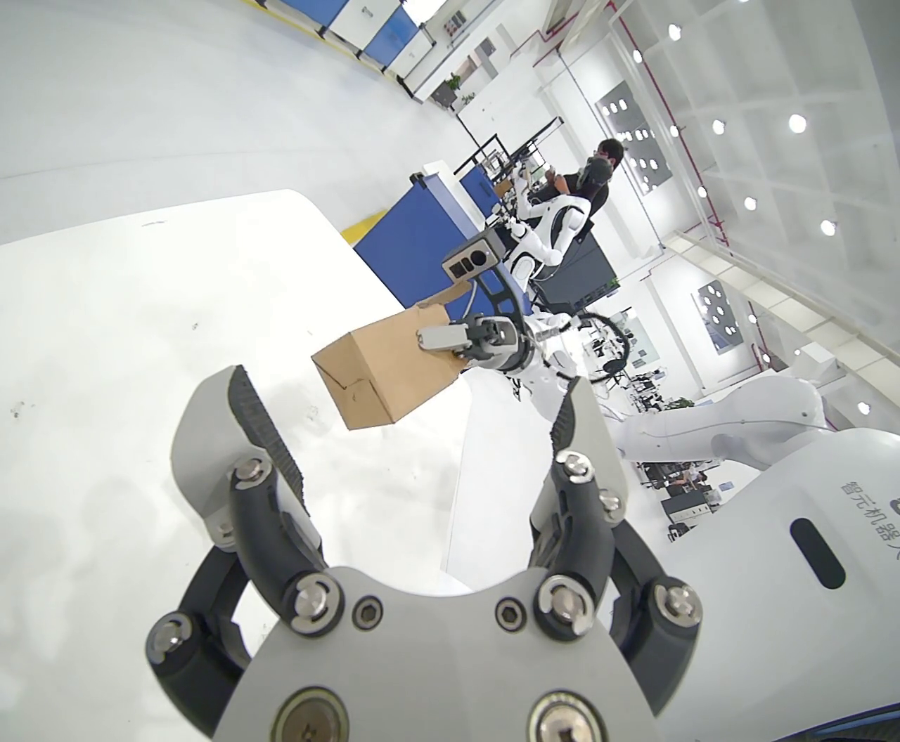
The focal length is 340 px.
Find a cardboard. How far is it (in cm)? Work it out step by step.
Position in the image: (376, 372)
Opposite edges: (388, 316), (426, 400)
Size in pixels = √((426 − 388)² + (400 − 316)²) = 92 px
True size ≈ 7.7 cm
Distance = focal length × true size / size in pixels = 340 × 7.7 / 92 = 28.5 cm
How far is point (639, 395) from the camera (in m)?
6.112
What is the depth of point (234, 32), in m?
2.294
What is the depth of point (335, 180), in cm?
239.0
